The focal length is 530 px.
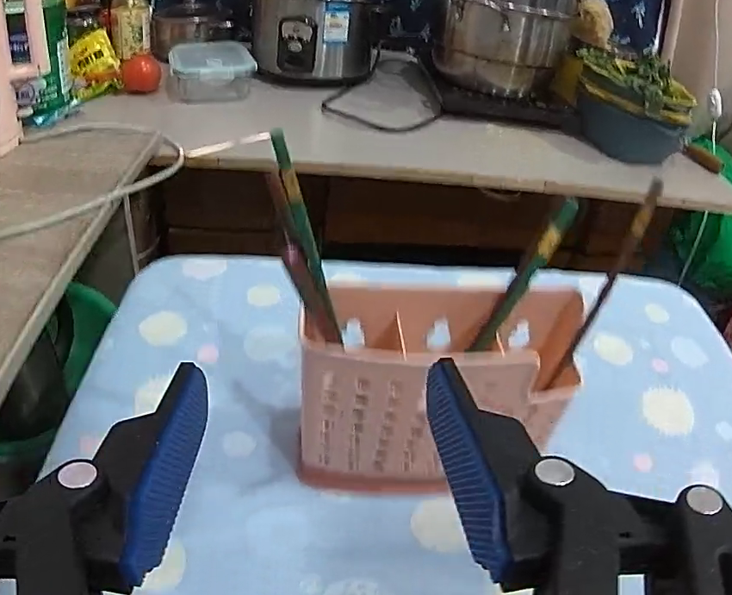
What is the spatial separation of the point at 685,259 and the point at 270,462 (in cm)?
103.7

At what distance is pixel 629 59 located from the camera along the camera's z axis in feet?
2.760

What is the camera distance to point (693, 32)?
993 mm

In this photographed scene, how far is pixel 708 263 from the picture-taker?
0.992 meters

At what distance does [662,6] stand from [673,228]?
0.553 meters

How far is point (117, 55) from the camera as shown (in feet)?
3.063

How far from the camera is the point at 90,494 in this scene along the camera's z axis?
0.071m

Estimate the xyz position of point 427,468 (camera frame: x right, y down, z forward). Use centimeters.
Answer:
(4.5, 12.2, 36.4)

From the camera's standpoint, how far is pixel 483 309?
0.352m

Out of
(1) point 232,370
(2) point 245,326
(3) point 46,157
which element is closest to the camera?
(1) point 232,370

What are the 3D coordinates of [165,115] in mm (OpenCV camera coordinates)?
(-330, -297, 795)

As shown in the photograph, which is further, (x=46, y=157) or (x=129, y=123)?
(x=129, y=123)

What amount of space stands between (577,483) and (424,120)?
854 millimetres

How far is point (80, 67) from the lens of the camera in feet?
2.792

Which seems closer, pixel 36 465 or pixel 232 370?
pixel 232 370

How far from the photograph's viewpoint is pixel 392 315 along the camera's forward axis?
1.157 ft

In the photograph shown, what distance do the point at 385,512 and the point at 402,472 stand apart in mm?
34

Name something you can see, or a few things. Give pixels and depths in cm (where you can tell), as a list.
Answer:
- pink utensil caddy (425, 397)
- table (684, 432): 43.4 cm
